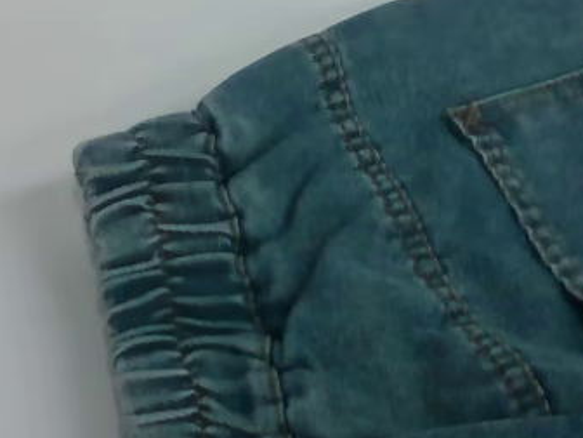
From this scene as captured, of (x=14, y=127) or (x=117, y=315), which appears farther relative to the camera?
(x=14, y=127)

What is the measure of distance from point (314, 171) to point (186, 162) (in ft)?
0.13

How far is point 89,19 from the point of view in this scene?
369 millimetres

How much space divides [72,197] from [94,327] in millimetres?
48

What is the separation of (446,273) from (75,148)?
0.12m

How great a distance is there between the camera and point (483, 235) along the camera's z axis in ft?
1.05

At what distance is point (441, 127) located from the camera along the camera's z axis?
1.116 feet

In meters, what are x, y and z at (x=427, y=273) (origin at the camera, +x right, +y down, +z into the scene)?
(0.039, 0.016, 0.307)

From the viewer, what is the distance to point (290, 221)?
309 millimetres

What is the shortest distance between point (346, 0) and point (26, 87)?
0.12m

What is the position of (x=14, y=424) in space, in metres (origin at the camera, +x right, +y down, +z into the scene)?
(-0.073, 0.054, 0.274)

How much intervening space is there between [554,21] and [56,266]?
19.4 centimetres

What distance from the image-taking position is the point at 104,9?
1.227 feet

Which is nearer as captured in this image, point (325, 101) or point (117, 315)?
point (117, 315)

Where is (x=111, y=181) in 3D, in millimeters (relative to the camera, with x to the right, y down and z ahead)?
(-52, -11, 304)

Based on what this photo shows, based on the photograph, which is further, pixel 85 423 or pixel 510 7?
pixel 510 7

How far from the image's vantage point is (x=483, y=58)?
0.36 meters

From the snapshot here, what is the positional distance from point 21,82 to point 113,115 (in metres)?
0.03

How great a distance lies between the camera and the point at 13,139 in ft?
1.09

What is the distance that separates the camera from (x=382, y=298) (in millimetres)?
298

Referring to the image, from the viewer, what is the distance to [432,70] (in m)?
0.35
